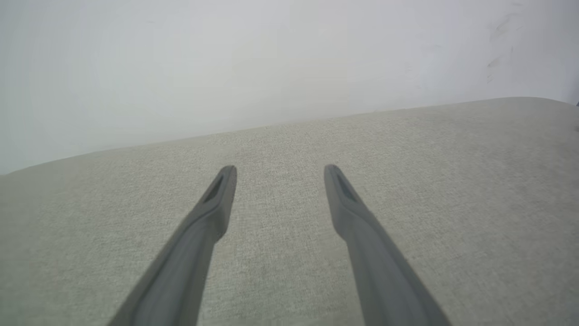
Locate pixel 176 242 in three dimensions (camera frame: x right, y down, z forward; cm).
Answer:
(-3.4, 2.7, 6.7)

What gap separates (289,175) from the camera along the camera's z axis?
0.25 metres

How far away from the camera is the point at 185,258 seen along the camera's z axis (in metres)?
0.06

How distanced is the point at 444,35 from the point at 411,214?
56.0 cm

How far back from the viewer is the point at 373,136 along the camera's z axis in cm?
31.5

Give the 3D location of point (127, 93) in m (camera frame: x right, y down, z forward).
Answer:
(-0.360, -0.136, 0.486)

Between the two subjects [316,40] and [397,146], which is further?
[316,40]

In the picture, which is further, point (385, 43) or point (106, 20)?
point (385, 43)

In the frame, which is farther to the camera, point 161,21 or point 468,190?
point 161,21

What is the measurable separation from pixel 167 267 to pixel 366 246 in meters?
0.06

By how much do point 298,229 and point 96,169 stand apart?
298 mm

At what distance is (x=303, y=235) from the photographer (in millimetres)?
182

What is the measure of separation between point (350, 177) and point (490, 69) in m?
0.68

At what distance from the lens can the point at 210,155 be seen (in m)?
0.30

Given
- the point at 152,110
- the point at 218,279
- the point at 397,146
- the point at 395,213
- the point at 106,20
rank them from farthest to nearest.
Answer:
the point at 152,110 → the point at 106,20 → the point at 397,146 → the point at 395,213 → the point at 218,279

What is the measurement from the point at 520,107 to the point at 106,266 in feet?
2.08

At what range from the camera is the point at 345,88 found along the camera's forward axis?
0.56m

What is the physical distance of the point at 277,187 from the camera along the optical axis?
0.764 feet

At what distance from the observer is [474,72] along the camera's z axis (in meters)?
0.60

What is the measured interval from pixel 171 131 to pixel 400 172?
52.1 cm

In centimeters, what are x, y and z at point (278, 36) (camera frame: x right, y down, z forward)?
(-2.3, -25.3, 47.4)

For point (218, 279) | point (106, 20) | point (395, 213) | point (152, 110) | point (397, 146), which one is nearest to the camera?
point (218, 279)

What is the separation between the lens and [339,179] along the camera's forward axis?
0.09 metres
